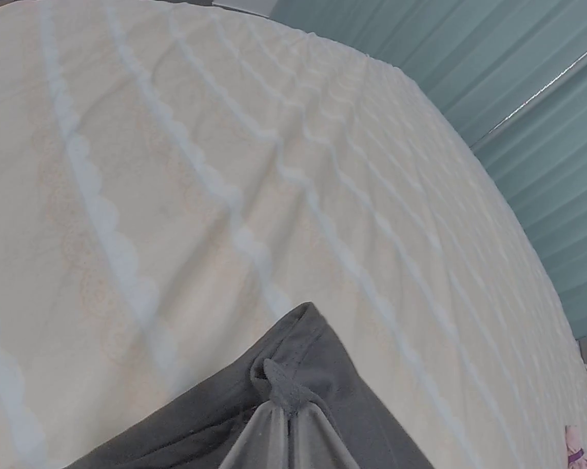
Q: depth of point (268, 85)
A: About 320 millimetres.
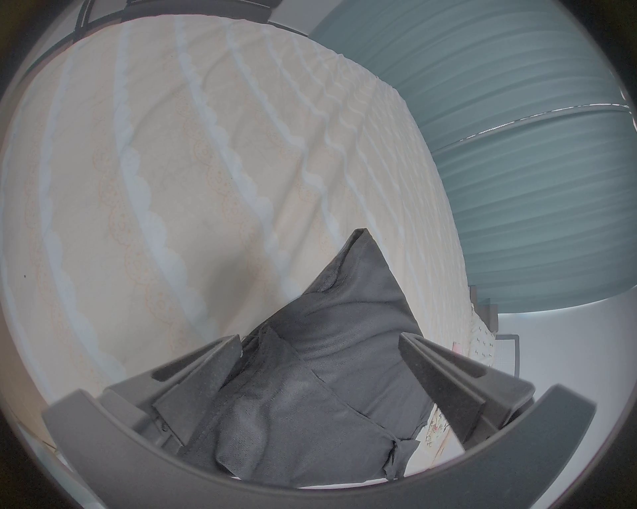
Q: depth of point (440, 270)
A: About 471 millimetres.
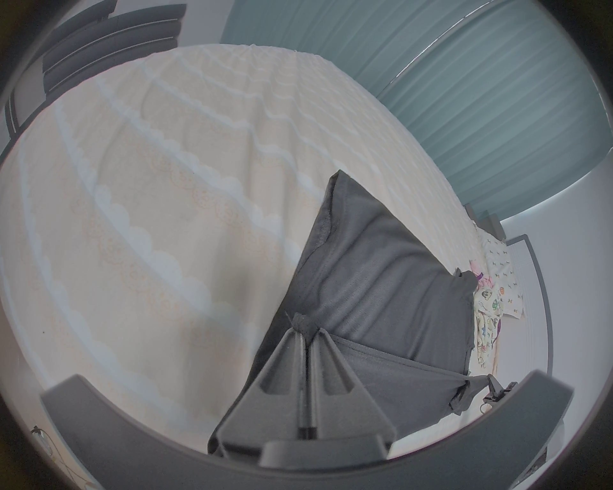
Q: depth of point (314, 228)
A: About 162 millimetres.
